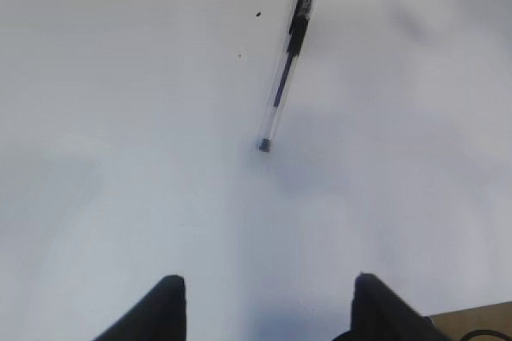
**Question:** In order to align with the pen, should the arm translate left or right?
**Answer:** Right.

**Question:** Give the along-axis distance from the fingertip plane to the pen.
**Answer:** Approx. 26.2 cm.

